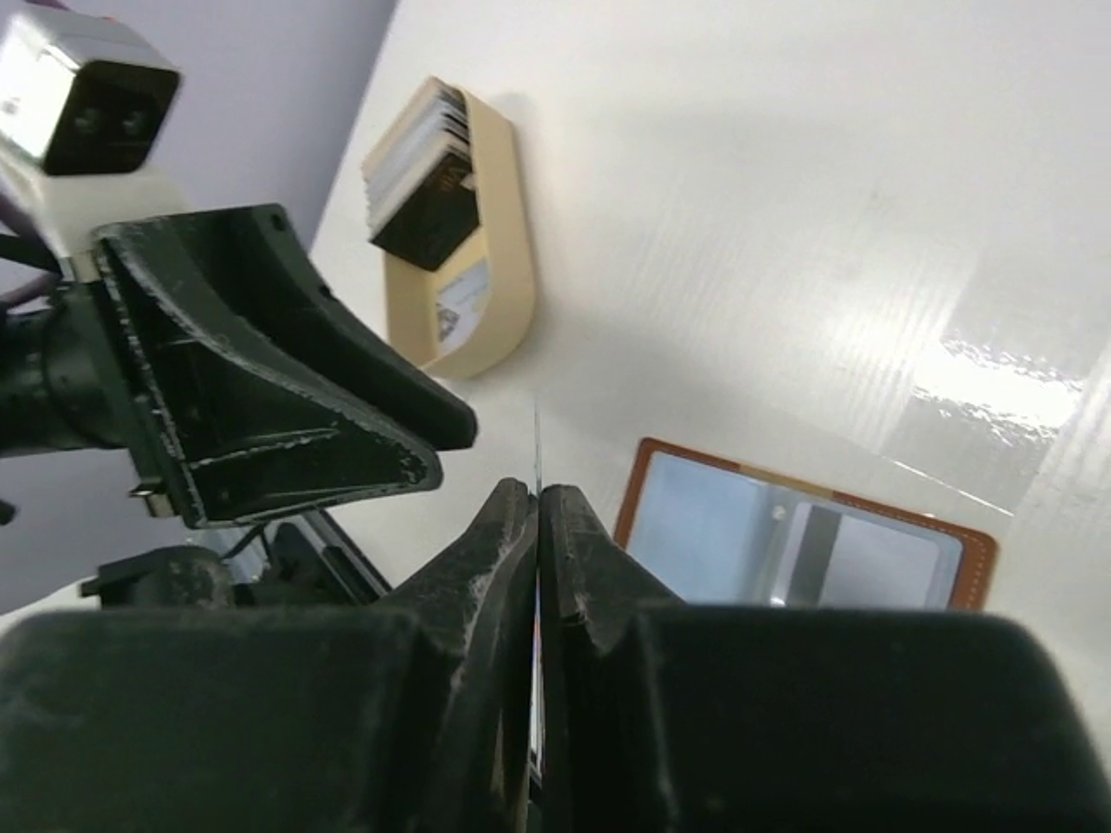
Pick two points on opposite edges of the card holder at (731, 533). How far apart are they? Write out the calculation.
Physical size ≈ 15.4 cm
Opposite edges: (621, 505), (981, 606)
Size in pixels = √((981 - 621)² + (606 - 505)²) = 374 px
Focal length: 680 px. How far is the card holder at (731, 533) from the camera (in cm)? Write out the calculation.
Distance from the camera = focal length × physical size / size in pixels = 680 × 15.4 / 374 = 28.0 cm
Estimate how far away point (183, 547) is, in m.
0.437
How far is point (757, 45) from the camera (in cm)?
32.9
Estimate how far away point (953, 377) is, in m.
0.251
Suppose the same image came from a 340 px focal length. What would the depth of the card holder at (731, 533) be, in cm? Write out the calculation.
Distance from the camera = focal length × physical size / size in pixels = 340 × 15.4 / 374 = 14.0 cm
